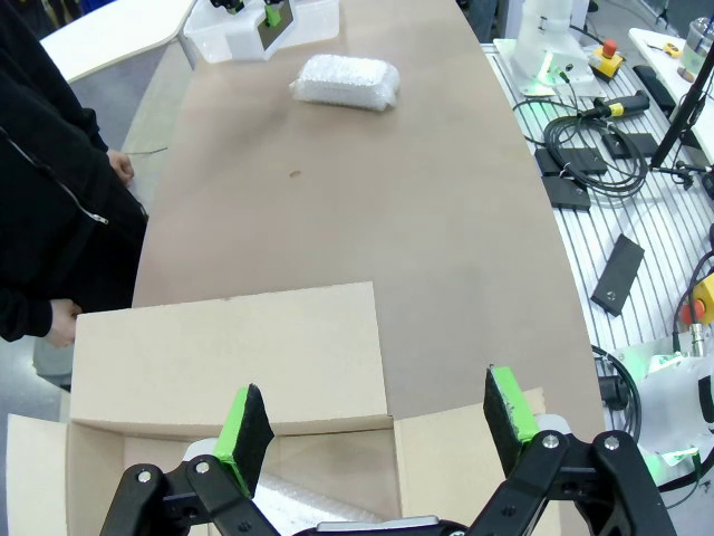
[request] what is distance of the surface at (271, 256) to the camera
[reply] 21 in from the camera.
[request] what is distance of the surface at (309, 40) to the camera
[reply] 29 in from the camera.
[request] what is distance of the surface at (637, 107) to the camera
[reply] 29 in from the camera.
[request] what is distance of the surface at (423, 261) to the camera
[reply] 20 in from the camera.
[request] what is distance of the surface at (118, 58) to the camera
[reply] 37 in from the camera.
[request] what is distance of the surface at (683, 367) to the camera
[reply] 16 in from the camera.
